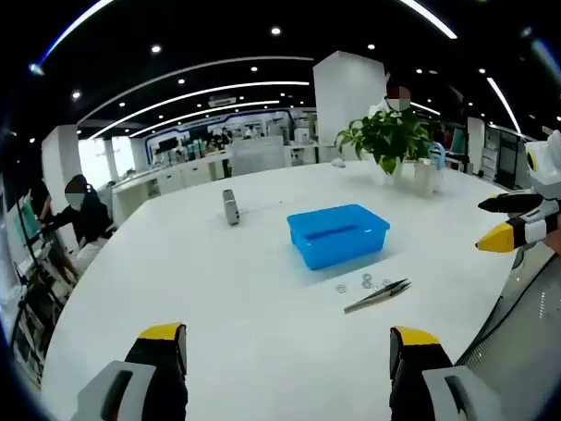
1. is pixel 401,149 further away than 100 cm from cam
No
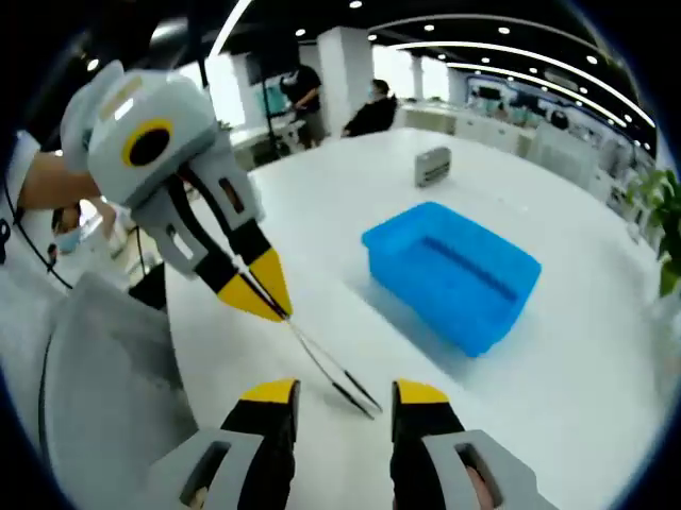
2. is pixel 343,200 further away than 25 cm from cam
Yes
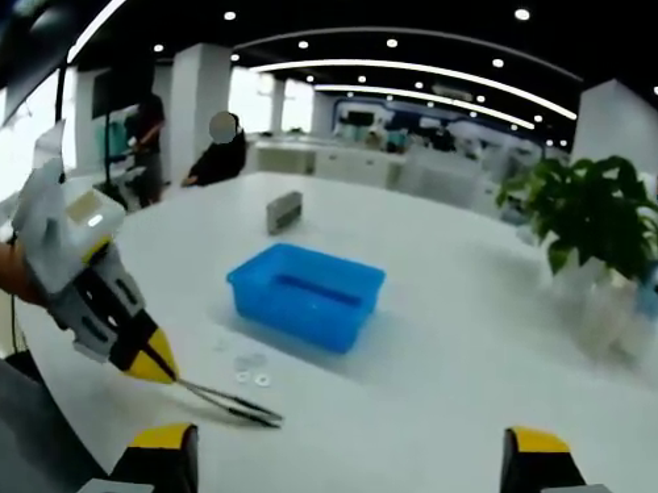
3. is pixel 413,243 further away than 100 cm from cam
No
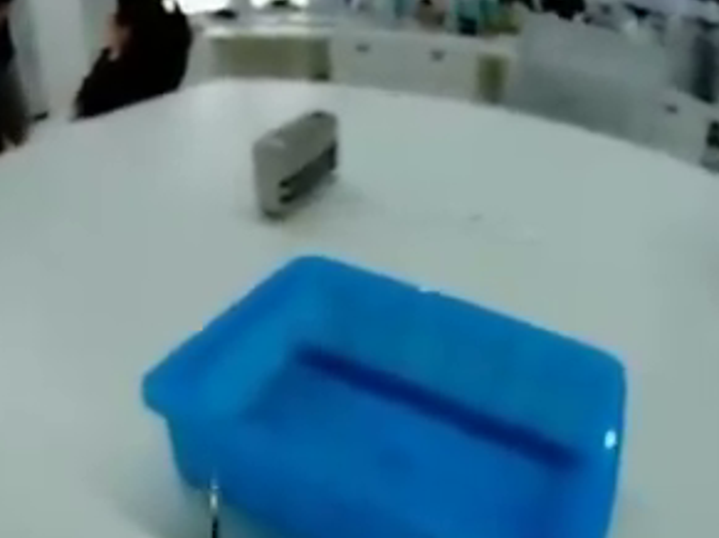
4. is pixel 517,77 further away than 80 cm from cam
Yes
